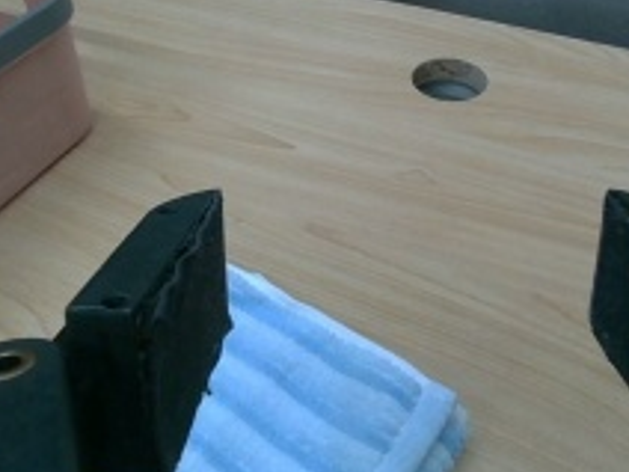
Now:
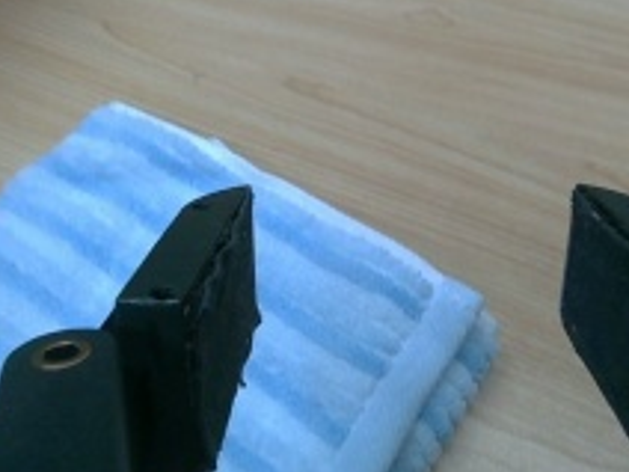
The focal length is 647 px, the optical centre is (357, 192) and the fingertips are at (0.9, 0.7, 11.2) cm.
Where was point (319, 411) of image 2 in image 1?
out of view
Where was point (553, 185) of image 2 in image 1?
[510, 312]
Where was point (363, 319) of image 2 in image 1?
[372, 410]
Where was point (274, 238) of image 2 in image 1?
[305, 351]
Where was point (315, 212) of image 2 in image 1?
[335, 331]
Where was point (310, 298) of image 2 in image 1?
[333, 396]
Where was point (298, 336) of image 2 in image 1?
[324, 424]
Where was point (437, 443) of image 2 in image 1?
out of view
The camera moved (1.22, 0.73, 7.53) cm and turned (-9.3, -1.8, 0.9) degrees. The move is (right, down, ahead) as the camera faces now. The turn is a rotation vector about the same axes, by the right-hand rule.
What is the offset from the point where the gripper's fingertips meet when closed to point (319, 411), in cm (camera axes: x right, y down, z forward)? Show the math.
Same point in image 1: out of view, so can't triangulate
Depth by eye ≈ 15.8 cm
Right of the camera = (x - centre x) · depth / focal length = (319 - 357) · 15.8 / 647 = -0.9 cm
Down from the camera = (y - centre y) · depth / focal length = (411 - 192) · 15.8 / 647 = 5.3 cm
Offset = (right, down, depth) - fingertips = (-0.9, 5.3, 15.8) - (0.9, 0.7, 11.2) = (-1.8, 4.6, 4.6) cm
Between the fingers? no
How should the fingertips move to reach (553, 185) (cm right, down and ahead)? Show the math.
Same point in image 1: (510, 312)
Lens distortion: small
Without the rotation = (510, 312) rotated by (9.3, 1.8, -0.9) degrees = (530, 204)
Parallax in x = 530 - 553 = -23 px
Pixels from centre = 530 - 357 = 173 px
Depth = (focal length · move right - pixels from centre · move ahead) / parallax = (647 · 1.22 - 173 · 7.53) / (-23) = (789.34 - 1302.69) / (-23) = -513.35 / (-23) = 22.3 cm
Right of the camera = (x - centre x) · depth / focal length = (553 - 357) · 22.3 / 647 = 6.8 cm
Down from the camera = (y - centre y) · depth / focal length = (185 - 192) · 22.3 / 647 = -0.2 cm
Offset = (right, down, depth) - fingertips = (6.8, -0.2, 22.3) - (0.9, 0.7, 11.2) = (5.9, -0.9, 11.1) cm
Between the fingers? no
